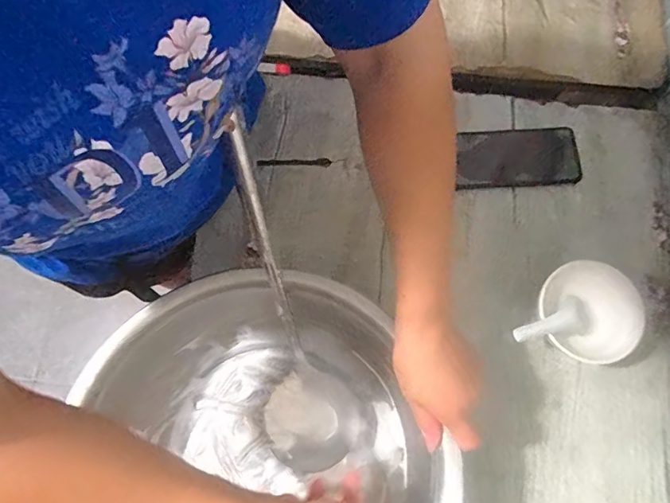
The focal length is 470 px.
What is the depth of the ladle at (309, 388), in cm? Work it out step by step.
Edge pixels: (226, 122), (357, 446)
Physical size ≈ 34.4 cm
Apparent size = √((357 - 226)² + (446 - 122)²) = 349 px
Depth = focal length · physical size / apparent size = 470 · 34.4 / 349 = 46.3 cm
